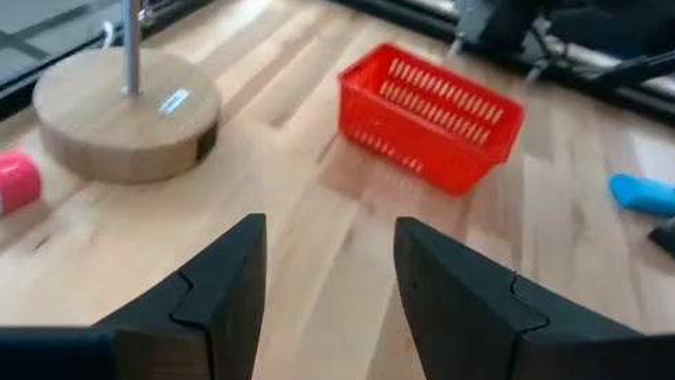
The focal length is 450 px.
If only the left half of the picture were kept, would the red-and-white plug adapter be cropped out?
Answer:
no
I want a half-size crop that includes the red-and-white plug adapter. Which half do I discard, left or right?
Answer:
right
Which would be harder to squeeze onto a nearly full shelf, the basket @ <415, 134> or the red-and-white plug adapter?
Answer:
the basket
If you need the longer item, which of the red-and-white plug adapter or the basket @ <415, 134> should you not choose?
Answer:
the red-and-white plug adapter
